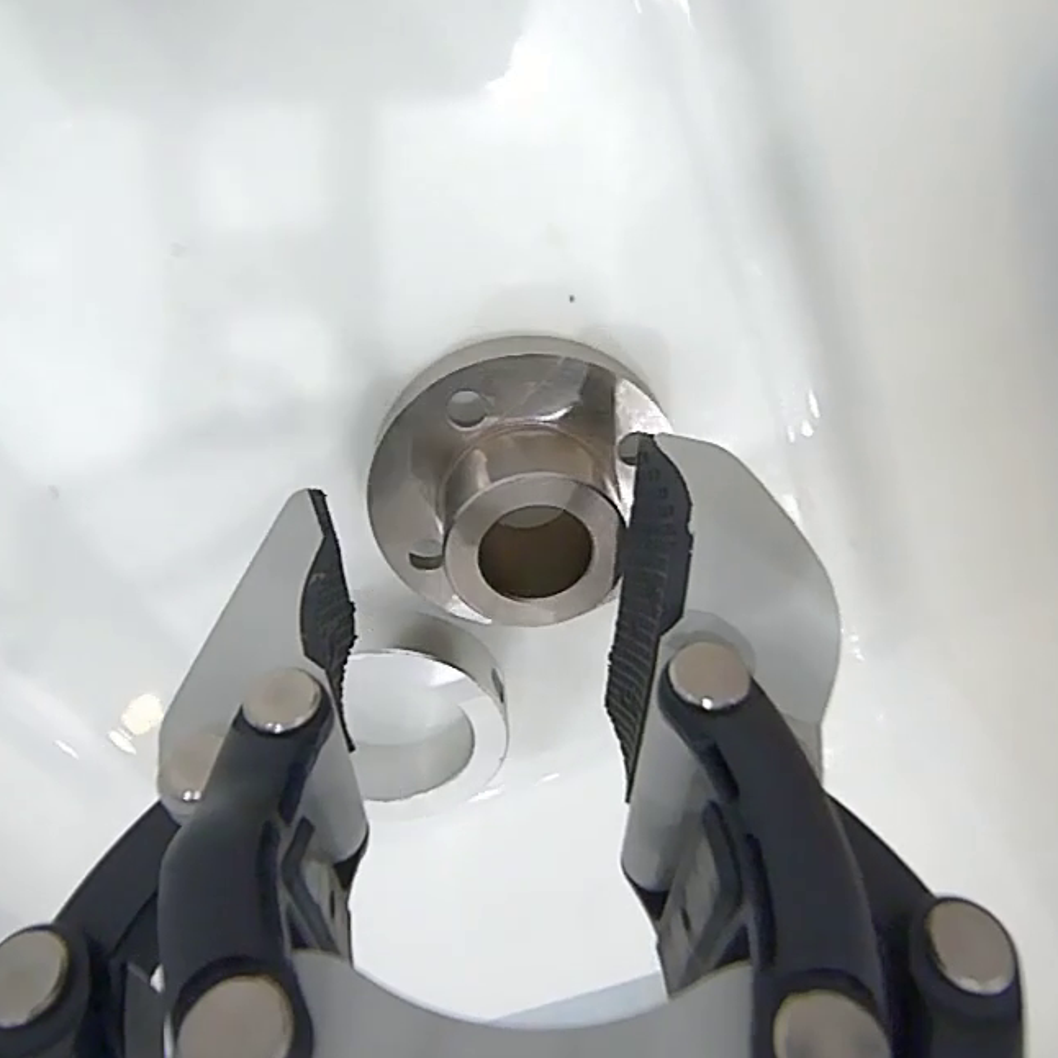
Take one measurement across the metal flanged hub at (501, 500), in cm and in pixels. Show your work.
True size ≈ 4.8 cm
Edge pixels: (466, 618), (549, 340)
Size in the image = √((549 - 466)² + (618 - 340)²) = 290 px
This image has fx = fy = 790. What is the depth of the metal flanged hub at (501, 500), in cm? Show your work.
Depth = focal length × true size / size in the image = 790 × 4.8 / 290 = 13.1 cm
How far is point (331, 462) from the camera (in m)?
0.142
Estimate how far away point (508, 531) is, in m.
0.130
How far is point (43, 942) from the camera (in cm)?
6.9
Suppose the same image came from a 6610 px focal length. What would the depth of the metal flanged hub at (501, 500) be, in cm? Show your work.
Depth = focal length × true size / size in the image = 6610 × 4.8 / 290 = 109.4 cm
